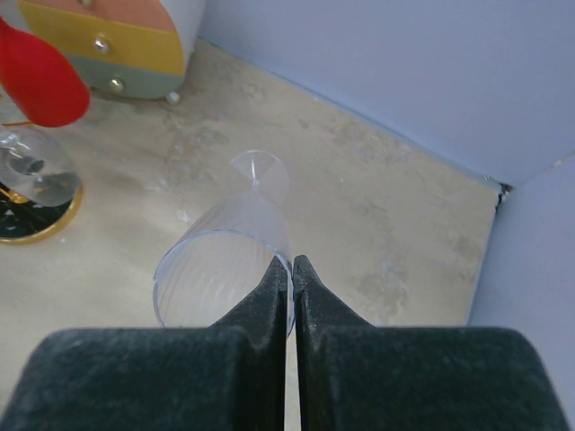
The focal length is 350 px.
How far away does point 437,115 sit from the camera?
0.65 meters

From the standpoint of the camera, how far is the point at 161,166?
0.61 metres

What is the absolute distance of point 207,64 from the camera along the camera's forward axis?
27.80 inches

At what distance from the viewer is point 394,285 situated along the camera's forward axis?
23.13 inches

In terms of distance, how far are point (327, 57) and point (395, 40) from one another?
0.433ft

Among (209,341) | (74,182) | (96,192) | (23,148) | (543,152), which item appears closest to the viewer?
(209,341)

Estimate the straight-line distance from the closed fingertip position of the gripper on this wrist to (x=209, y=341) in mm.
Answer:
116

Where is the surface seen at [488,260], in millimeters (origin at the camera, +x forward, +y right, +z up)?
(640, 356, -74)

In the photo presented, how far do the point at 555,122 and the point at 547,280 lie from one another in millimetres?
262

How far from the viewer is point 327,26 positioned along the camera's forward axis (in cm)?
60.1

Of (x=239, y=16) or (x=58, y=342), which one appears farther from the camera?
(x=239, y=16)

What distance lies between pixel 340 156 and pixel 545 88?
33.5cm

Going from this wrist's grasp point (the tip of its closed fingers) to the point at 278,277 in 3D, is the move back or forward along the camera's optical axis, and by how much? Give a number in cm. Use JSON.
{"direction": "back", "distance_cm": 3.4}

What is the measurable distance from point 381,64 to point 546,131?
30.1 cm

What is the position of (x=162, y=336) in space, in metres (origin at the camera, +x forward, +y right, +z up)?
(0.034, -0.013, -0.011)

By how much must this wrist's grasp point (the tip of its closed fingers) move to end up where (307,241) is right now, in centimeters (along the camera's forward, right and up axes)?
(44.4, 2.5, -2.1)

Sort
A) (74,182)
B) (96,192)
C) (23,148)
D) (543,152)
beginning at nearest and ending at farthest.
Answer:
(23,148)
(74,182)
(96,192)
(543,152)

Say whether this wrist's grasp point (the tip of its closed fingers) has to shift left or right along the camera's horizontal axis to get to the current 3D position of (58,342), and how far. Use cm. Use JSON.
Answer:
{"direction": "left", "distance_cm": 2.2}

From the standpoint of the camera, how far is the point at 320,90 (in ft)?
2.35

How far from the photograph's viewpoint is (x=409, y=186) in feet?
2.18

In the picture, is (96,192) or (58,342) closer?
(58,342)

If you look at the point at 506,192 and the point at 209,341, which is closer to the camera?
the point at 209,341

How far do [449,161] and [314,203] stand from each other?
0.989 ft

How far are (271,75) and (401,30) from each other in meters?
0.27

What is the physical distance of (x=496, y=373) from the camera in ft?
0.10

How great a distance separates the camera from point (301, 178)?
638 millimetres

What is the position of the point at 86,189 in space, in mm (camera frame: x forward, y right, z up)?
(572, -339, 51)
